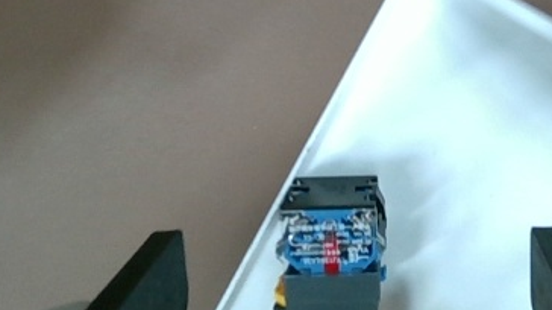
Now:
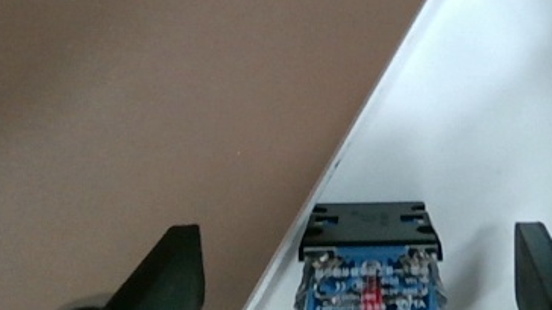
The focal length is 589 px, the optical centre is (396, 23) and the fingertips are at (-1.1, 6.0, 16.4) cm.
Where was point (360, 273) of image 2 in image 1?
[321, 228]
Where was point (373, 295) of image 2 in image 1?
[331, 244]
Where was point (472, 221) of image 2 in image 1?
[416, 189]
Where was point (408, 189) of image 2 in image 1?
[365, 166]
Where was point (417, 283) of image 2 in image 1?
[363, 235]
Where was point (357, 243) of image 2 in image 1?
[319, 208]
